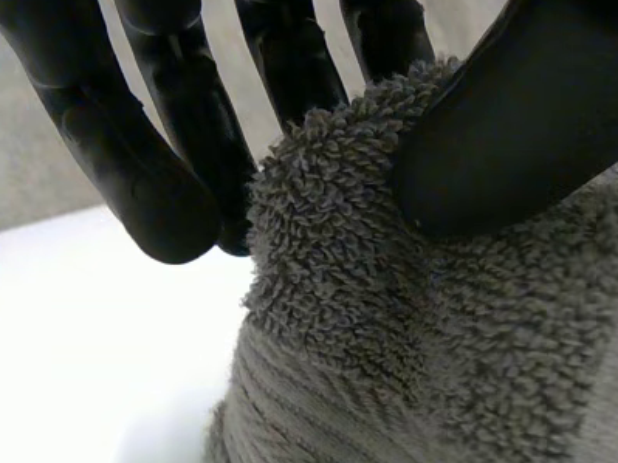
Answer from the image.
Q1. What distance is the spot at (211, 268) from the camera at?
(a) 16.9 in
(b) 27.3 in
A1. (a) 16.9 in

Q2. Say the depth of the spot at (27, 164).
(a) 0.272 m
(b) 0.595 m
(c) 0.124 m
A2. (b) 0.595 m

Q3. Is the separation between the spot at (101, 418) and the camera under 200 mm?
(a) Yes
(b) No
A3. (b) No

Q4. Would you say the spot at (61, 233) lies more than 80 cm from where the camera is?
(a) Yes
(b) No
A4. (b) No

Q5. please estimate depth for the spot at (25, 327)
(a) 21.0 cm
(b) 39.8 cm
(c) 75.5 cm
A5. (b) 39.8 cm

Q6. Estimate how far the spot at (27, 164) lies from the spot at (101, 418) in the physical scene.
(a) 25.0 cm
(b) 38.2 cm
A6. (b) 38.2 cm

